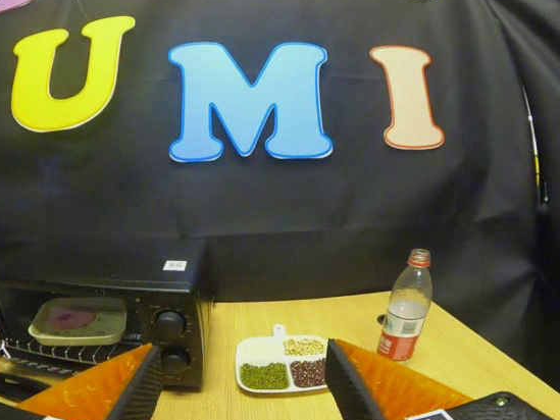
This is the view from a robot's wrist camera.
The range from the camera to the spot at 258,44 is 60.9 centimeters.
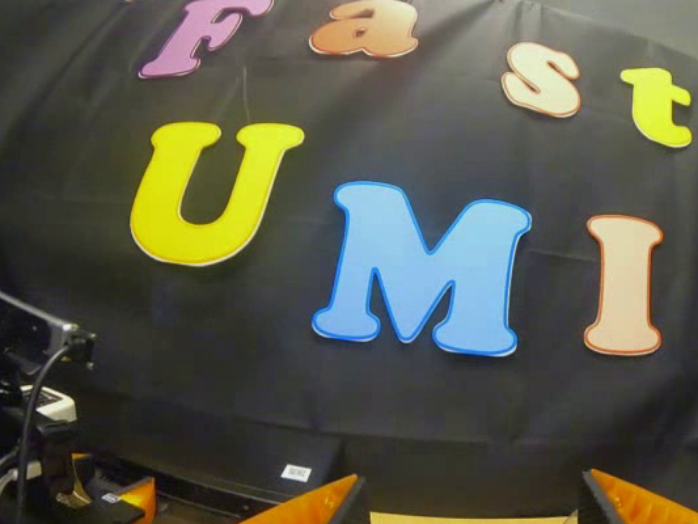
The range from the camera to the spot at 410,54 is 77.2 centimeters.
